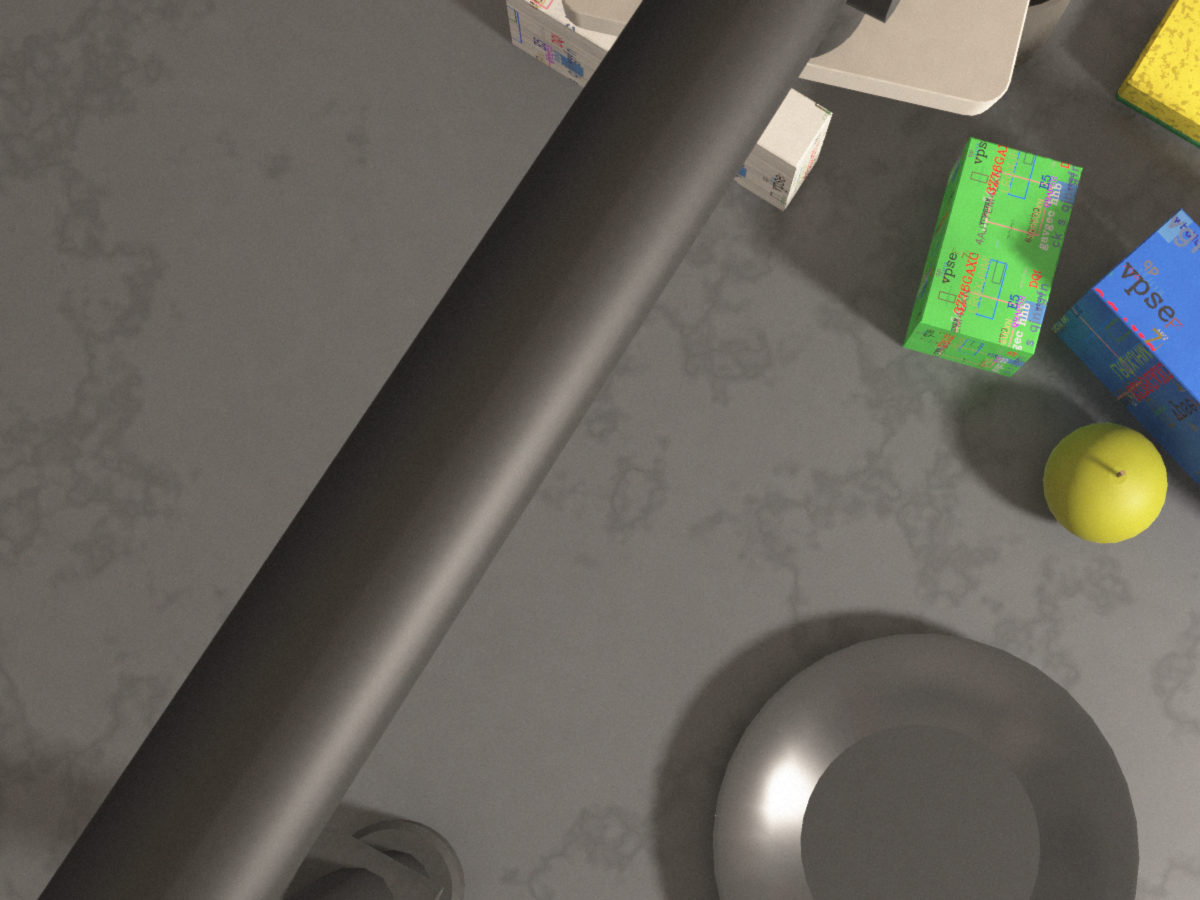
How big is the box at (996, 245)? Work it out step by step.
Real size: about 11.5 cm
Edges: (964, 363), (1022, 151)
Apparent size = sqrt((1022 - 964)^2 + (363 - 151)^2) = 220 px
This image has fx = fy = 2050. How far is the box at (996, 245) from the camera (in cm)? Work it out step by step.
Depth = focal length * real size / apparent size = 2050 * 11.5 / 220 = 107.2 cm
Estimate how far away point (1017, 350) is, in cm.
104.7
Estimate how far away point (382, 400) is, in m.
0.433
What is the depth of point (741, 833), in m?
1.056
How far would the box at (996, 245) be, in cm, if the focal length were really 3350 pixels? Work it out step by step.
Depth = focal length * real size / apparent size = 3350 * 11.5 / 220 = 175.1 cm
